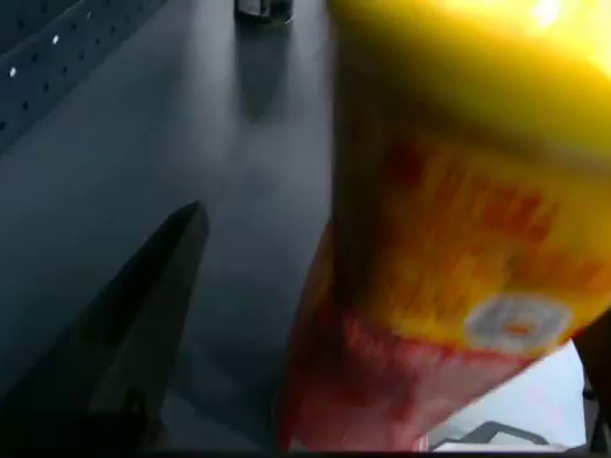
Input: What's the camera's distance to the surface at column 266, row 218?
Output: 287 mm.
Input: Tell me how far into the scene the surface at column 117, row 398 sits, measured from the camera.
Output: 74 mm.
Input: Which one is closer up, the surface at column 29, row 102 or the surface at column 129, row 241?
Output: The surface at column 129, row 241.
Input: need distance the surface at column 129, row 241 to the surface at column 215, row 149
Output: 102 mm.
